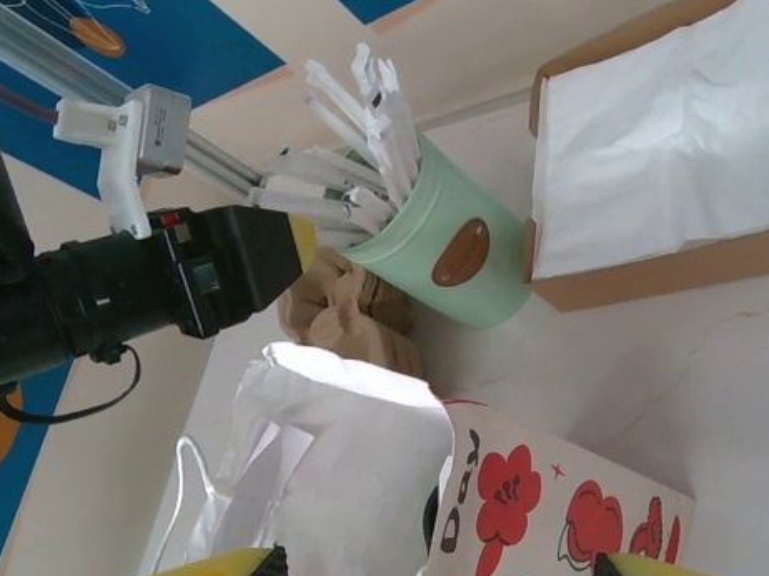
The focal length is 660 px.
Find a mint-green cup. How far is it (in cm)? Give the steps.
Pixel: (451, 247)
Edge pixels: (418, 300), (489, 195)
Span in the image = sqrt((489 - 418)**2 + (300 - 195)**2) = 127 px
Real span ~ 9.8 cm
Distance from the camera = focal length * real span / span in the image = 660 * 9.8 / 127 = 50.9 cm
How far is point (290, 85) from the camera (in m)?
0.746
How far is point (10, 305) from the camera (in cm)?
29.7
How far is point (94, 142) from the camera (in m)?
0.303
